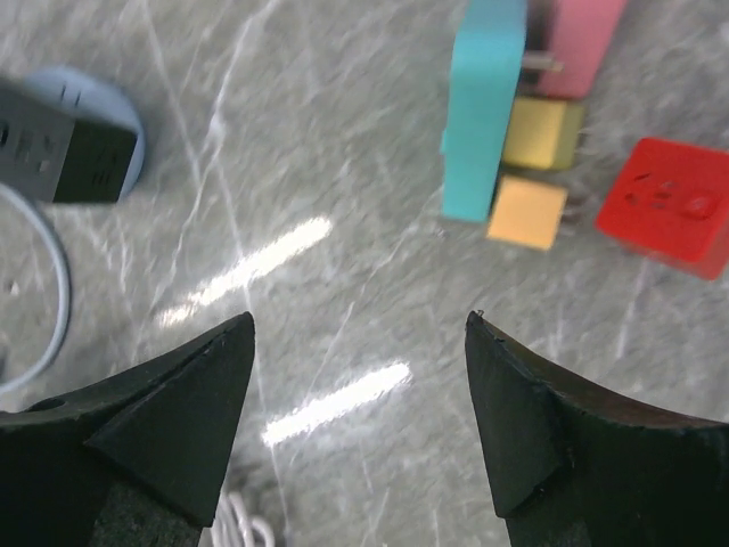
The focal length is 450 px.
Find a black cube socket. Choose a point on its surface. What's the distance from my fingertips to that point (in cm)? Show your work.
Where the fingertips would meet: pixel (357, 327), depth ≈ 14.9 cm
Black cube socket: pixel (62, 154), depth ≈ 26.4 cm
Ahead = object depth − fingertip depth = 26.4 − 14.9 = 11.5 cm
Right of the fingertips ≈ -18.0 cm
Down from the fingertips ≈ -8.8 cm
Straight-line distance = √(ahead² + right² + down²) = √(11.5² + (-18.0)² + (-8.8)²) = 23.1 cm
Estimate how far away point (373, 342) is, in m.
0.345
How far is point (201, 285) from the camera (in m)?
0.358
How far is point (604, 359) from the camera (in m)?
0.323
